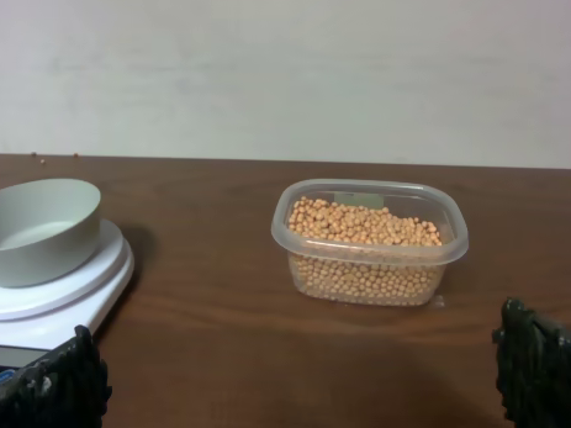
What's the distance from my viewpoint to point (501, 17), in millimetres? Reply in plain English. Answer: Relative to the camera, point (501, 17) sits at a depth of 499 millimetres.
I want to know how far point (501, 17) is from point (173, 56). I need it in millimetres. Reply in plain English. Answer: The distance of point (501, 17) from point (173, 56) is about 437 millimetres.
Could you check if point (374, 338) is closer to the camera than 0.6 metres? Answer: yep
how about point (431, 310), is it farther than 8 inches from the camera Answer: yep
